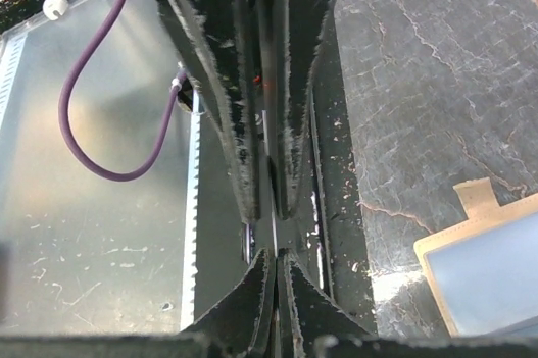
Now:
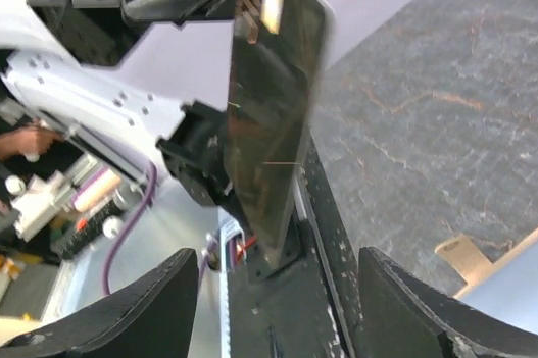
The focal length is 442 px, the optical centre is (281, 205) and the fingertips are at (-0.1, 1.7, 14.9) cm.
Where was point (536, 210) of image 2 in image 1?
out of view
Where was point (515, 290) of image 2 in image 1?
[517, 243]
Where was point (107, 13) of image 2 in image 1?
out of view
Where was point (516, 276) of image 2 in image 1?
[524, 231]
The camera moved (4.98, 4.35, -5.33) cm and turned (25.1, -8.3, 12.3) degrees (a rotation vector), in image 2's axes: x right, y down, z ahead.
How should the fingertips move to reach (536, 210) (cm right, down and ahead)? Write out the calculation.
Match in image 1: out of view, so can't triangulate
Depth ~ 30.9 cm
Right of the camera ~ 18.0 cm
Down from the camera ~ 0.3 cm
Offset = (right, down, depth) - fingertips = (18.0, 0.3, 30.9) - (-0.1, 1.7, 14.9) = (18.1, -1.4, 16.0) cm
Would closing now pinch that exact spot? no
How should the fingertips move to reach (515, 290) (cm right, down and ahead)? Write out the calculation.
Match in image 1: (517, 243)
Lens distortion: small
Corrected for the turn = (517, 243) rotated by (-25.1, 8.3, -12.3) degrees = (672, 398)
Parallax in x = 672 - 515 = 157 px
Pixels from centre = 672 - 281 = 391 px
Depth = (focal length * move right - pixels from centre * move ahead) / parallax = (442 * 4.98 - 391 * (-5.33)) / 157 = (2201.16 - (-2084.03)) / 157 = 4285.19 / 157 = 27.3 cm
Right of the camera = (x - centre x) * depth / focal length = (515 - 281) * 27.3 / 442 = 14.5 cm
Down from the camera = (y - centre y) * depth / focal length = (290 - 205) * 27.3 / 442 = 5.2 cm
Offset = (right, down, depth) - fingertips = (14.5, 5.2, 27.3) - (-0.1, 1.7, 14.9) = (14.6, 3.5, 12.4) cm
Would closing now pinch that exact spot? no
